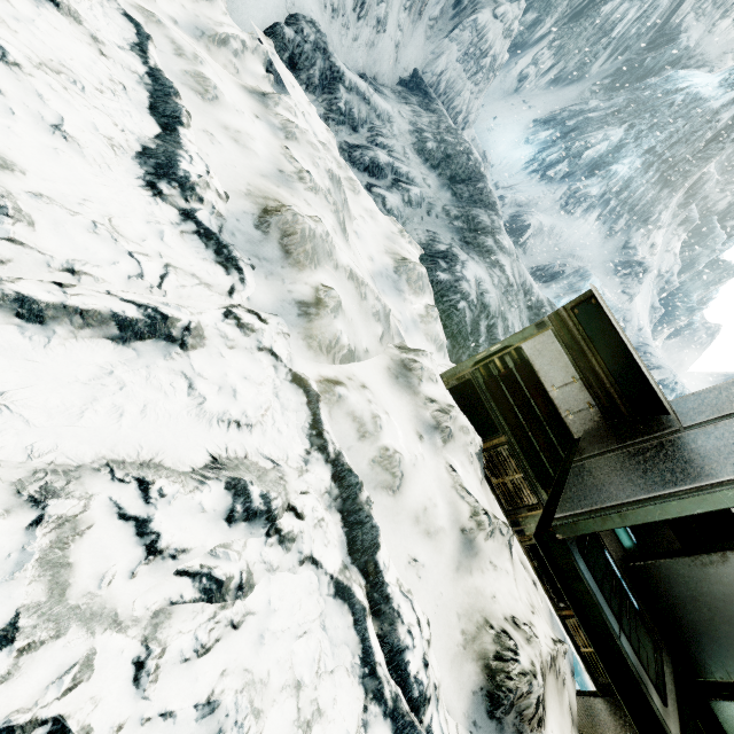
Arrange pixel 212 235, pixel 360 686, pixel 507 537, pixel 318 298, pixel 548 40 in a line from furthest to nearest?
pixel 548 40 > pixel 507 537 > pixel 318 298 > pixel 212 235 > pixel 360 686

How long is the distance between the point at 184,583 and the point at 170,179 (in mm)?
4542

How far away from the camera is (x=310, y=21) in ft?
39.9

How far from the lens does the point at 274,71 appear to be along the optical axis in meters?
11.3

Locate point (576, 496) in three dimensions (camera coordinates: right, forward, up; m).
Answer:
(2.41, 4.23, -1.49)

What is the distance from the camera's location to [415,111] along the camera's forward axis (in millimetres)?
16266

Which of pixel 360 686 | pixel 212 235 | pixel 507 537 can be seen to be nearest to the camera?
pixel 360 686

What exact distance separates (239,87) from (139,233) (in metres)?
6.13

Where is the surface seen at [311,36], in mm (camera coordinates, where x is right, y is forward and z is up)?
(-1819, 12000, 10819)

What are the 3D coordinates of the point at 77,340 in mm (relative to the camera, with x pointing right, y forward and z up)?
(-2275, 2883, 212)

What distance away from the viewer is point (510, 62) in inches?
1134

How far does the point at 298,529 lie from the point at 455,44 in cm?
2411

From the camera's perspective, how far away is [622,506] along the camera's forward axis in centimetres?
353

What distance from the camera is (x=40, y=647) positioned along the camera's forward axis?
71.1 inches

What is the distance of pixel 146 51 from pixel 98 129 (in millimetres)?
2831

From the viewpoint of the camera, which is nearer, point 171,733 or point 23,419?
point 171,733

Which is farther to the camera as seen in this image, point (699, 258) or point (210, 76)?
point (699, 258)

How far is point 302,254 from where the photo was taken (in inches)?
230

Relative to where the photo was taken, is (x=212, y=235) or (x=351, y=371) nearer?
(x=212, y=235)

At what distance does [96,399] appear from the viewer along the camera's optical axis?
9.20ft

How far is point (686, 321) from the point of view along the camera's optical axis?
3766cm

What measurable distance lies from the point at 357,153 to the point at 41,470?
41.1 ft

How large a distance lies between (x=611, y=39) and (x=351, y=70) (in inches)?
1063
